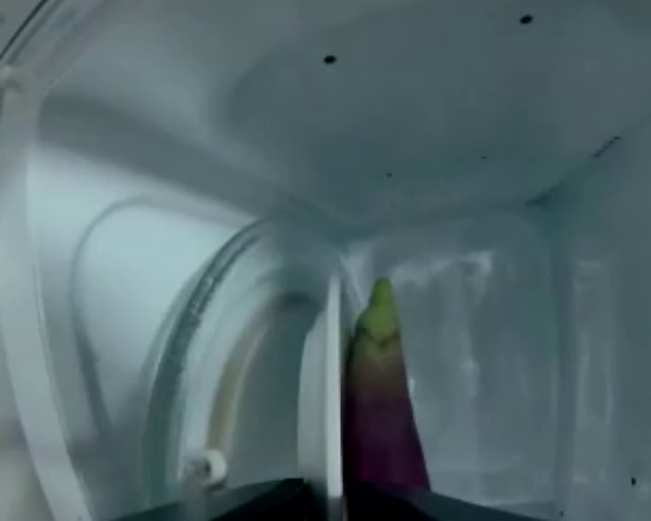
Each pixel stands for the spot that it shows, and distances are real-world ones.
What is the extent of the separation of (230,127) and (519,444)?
0.305 meters

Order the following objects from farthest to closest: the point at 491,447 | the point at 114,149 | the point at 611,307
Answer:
the point at 491,447
the point at 611,307
the point at 114,149

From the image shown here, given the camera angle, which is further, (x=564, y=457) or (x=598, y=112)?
(x=564, y=457)

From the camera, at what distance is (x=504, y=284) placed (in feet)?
0.780

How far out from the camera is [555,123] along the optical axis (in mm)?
127

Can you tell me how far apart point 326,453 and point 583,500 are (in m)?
0.244

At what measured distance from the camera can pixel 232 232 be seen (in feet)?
0.433

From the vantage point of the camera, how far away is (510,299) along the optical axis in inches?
9.26

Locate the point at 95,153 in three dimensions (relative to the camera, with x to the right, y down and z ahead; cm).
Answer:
(-6.1, -3.1, 7.7)

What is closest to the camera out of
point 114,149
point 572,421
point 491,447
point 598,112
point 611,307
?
point 114,149

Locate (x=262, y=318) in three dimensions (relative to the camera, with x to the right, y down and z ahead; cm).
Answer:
(-2.9, 2.6, 14.5)

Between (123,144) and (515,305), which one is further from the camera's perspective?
(515,305)

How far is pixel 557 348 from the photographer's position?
0.714 feet

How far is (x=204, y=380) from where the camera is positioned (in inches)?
4.22

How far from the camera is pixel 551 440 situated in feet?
0.695

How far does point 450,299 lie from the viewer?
254 millimetres

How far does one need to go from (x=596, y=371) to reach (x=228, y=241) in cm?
24.4

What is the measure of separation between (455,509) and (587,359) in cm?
20.2

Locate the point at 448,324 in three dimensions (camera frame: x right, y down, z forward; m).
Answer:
(0.102, 0.051, 0.254)

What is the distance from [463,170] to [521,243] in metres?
0.099

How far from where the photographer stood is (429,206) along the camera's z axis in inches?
8.83

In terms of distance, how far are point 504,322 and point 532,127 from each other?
0.160m

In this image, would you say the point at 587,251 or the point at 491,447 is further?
the point at 491,447
